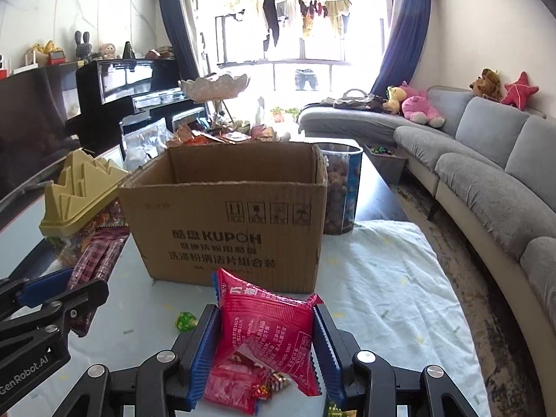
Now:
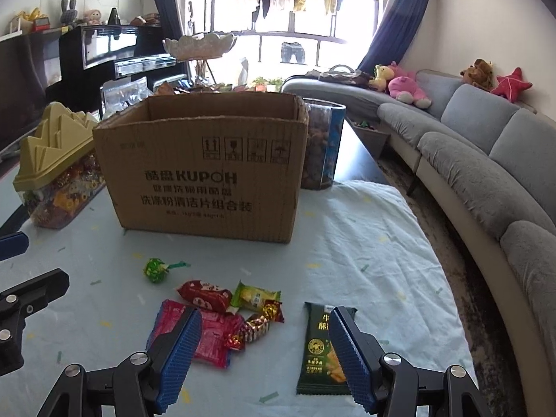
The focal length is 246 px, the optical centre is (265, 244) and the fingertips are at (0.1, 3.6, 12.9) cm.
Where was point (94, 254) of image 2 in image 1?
[125, 303]
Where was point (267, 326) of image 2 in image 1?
[292, 377]
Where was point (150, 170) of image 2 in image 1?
[176, 230]
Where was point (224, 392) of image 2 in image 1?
out of view
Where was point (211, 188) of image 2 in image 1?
[237, 247]
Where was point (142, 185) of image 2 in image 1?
[170, 242]
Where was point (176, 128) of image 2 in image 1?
[200, 192]
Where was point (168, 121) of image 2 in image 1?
[191, 186]
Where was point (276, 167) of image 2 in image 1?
[298, 228]
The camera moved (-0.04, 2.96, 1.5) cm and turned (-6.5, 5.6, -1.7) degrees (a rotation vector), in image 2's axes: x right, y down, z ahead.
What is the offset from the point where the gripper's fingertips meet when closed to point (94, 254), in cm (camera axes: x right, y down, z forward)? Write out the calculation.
In image 1: (125, 303)
Lens distortion: too large to triangulate
Depth by eye ≈ 26.4 cm
Right of the camera ≈ -22.3 cm
Down from the camera ≈ 1.3 cm
From the fingertips = (right, down, depth) - fingertips = (-22.3, 1.3, 26.4) - (0.1, 3.6, 12.9) = (-22.4, -2.3, 13.5) cm
Between the fingers? no
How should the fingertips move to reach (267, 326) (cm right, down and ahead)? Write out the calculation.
In image 1: (292, 377)
Lens distortion: too large to triangulate
Depth by eye ≈ 20.4 cm
Right of the camera ≈ 0.2 cm
Down from the camera ≈ 7.1 cm
From the fingertips = (right, down, depth) - fingertips = (0.2, 7.1, 20.4) - (0.1, 3.6, 12.9) = (0.1, 3.5, 7.5) cm
Between the fingers? no
